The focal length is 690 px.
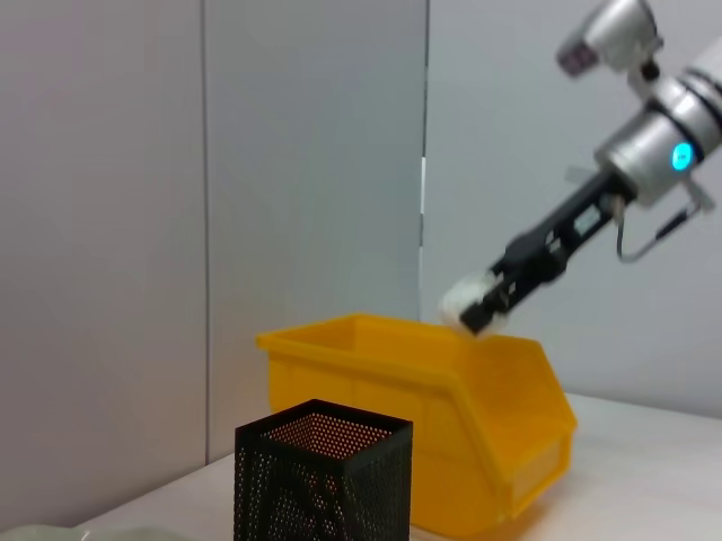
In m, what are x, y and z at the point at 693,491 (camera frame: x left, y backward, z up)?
(-0.282, -0.576, -0.182)

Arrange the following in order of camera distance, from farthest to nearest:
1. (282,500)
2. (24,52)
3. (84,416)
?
(84,416)
(24,52)
(282,500)

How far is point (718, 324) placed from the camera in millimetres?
776

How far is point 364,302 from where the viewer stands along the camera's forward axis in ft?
2.666

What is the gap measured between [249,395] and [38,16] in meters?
0.359

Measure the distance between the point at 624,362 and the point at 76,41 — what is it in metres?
0.679

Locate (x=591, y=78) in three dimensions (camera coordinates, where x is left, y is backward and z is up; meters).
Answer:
(-0.280, -0.816, 0.231)

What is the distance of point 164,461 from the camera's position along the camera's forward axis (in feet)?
1.831

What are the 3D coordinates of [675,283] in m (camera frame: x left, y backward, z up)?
(-0.368, -0.794, -0.011)

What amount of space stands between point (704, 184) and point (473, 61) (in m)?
0.314

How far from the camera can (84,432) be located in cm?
49.1

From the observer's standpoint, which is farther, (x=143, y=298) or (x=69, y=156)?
(x=143, y=298)

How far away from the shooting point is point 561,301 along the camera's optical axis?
858 millimetres

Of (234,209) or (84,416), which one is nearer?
(84,416)

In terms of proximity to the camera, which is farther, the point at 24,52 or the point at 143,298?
the point at 143,298

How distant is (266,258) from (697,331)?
498mm

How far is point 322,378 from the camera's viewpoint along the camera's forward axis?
52.2 centimetres

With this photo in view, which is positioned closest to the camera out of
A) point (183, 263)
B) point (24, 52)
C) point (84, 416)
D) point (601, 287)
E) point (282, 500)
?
point (282, 500)

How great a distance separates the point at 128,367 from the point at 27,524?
0.122 m

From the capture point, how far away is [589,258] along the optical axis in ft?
2.746

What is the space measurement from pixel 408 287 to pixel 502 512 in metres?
0.490

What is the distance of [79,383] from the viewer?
484mm

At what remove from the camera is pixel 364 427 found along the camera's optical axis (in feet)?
1.336
